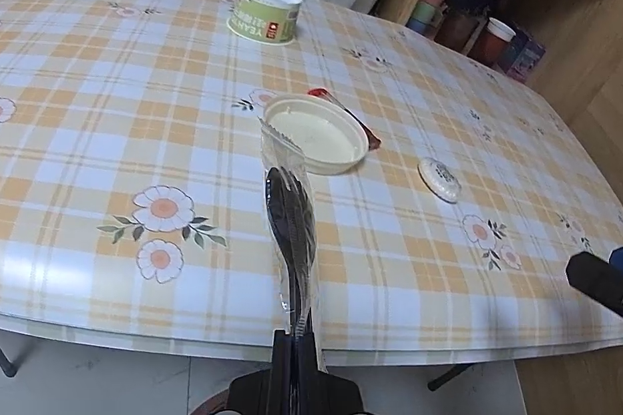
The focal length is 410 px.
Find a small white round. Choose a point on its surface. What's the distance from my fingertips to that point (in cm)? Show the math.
Where the fingertips would meet: pixel (290, 343), depth ≈ 13.1 cm
Small white round: pixel (436, 173), depth ≈ 35.5 cm
Forward = object depth − fingertip depth = 35.5 − 13.1 = 22.4 cm
Right of the fingertips ≈ 13.2 cm
Down from the fingertips ≈ -9.1 cm
Total distance = √(forward² + right² + down²) = √(22.4² + 13.2² + (-9.1)²) = 27.5 cm
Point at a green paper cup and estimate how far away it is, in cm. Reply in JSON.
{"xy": [266, 11], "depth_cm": 41.0}
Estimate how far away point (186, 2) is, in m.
0.460
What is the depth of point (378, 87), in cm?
45.9
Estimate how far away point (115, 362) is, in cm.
64.1
